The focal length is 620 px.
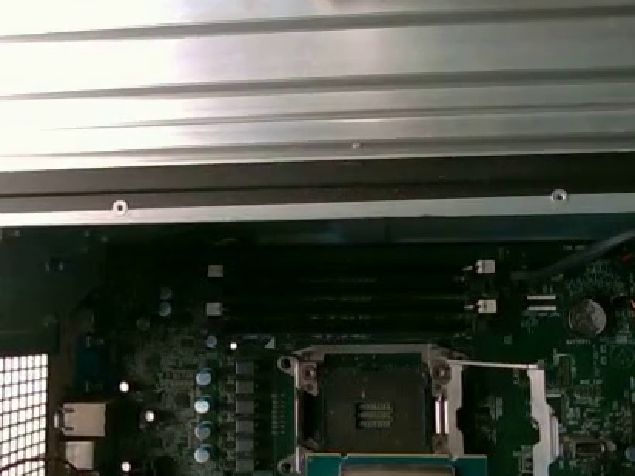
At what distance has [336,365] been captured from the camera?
1.083 feet

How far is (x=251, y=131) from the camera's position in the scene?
0.371 m

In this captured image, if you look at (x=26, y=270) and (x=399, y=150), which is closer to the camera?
(x=26, y=270)

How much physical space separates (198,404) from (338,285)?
0.099m

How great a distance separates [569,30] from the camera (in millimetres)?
364

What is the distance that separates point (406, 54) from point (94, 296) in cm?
23.0

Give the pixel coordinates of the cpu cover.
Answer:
[540,427]

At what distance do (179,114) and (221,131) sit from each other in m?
0.028

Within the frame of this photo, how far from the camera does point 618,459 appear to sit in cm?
31.2

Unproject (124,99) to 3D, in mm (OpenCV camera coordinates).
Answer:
(-119, -85, 380)

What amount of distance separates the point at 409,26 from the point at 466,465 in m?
0.275

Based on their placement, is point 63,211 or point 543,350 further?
point 543,350

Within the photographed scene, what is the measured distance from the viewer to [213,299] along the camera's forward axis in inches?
13.41

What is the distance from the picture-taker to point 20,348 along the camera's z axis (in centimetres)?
27.6

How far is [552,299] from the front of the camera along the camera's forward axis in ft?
1.070

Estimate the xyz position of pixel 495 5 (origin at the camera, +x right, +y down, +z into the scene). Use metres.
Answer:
(0.107, -0.139, 0.369)

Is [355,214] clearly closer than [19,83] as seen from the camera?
Yes

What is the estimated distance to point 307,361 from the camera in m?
0.329
